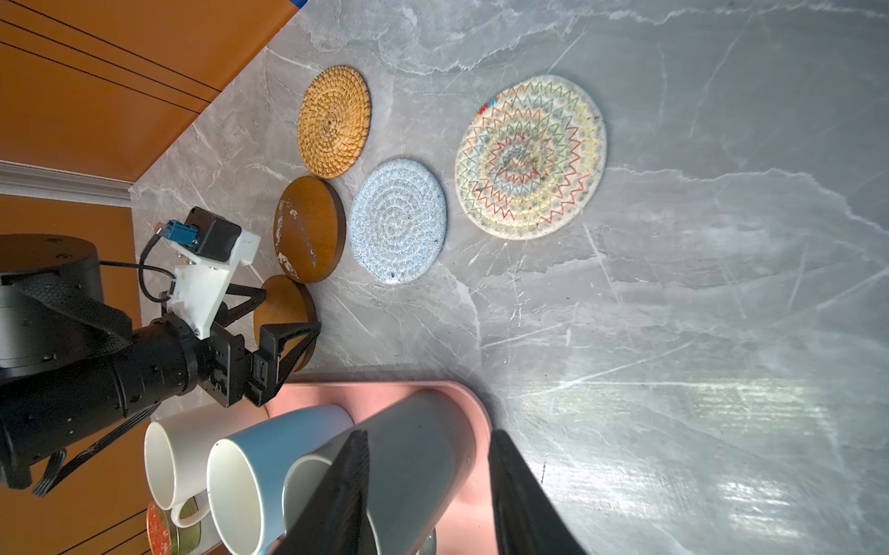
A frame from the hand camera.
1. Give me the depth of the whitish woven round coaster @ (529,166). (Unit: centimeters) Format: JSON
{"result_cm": 21.8}
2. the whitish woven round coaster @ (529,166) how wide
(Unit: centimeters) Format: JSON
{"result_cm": 10.1}
